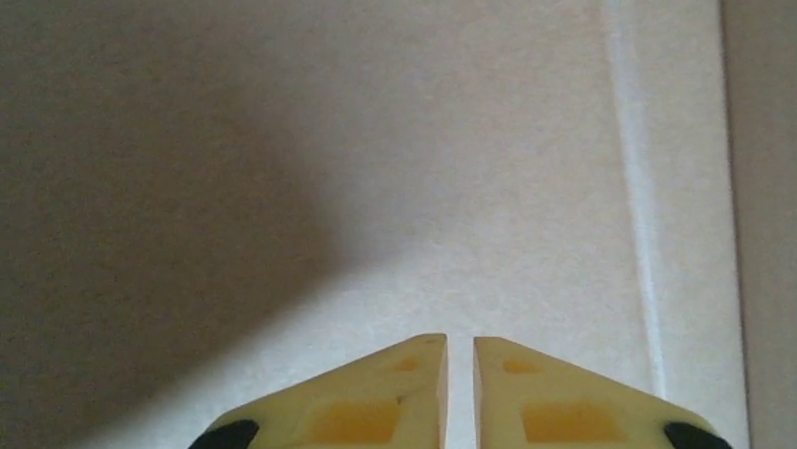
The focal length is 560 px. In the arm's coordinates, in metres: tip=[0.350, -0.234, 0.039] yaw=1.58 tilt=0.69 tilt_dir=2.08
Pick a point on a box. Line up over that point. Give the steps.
Box: at (355, 70)
Spot straight below the gripper: (374, 303)
Offset right in the image ≈ -0.004 m
Offset up in the image ≈ 0.048 m
Image right, in the arm's axes = (cos(yaw), sin(yaw)) = (cos(1.58), sin(1.58)) = (-0.009, 1.000)
Image up, in the arm's axes = (-sin(yaw), cos(yaw)) = (-1.000, -0.009)
Move = offset right × image right + offset up × image up = -0.004 × (-0.009, 1.000) + 0.048 × (-1.000, -0.009) = (-0.048, -0.004) m
Target = tip + move = (0.350, -0.234) + (-0.048, -0.004) = (0.302, -0.238) m
Length of the move = √((-0.048)² + (-0.004)²) = 0.048 m
Lined up before the move (within 0.02 m)? 0.048 ≥ 0.02, so no
